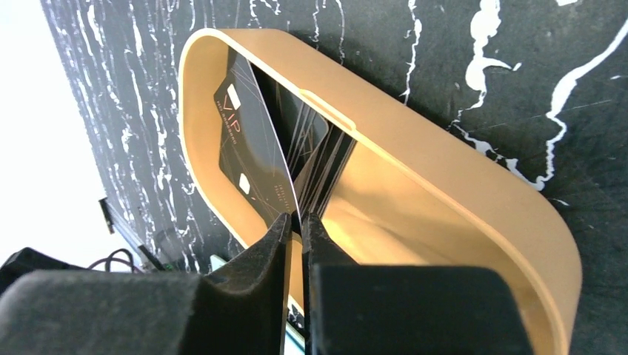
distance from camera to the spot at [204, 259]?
367 mm
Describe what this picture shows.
A black gripper reaches into a tan rounded container holding dark, flat cards, on a black surface with white marble-like veins.
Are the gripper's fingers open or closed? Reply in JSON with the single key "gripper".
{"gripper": "closed"}
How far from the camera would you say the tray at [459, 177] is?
90 mm
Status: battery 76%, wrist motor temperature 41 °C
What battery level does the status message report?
The battery level is reported as 76%.
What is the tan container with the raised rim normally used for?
It is normally used for holding and organising small items.
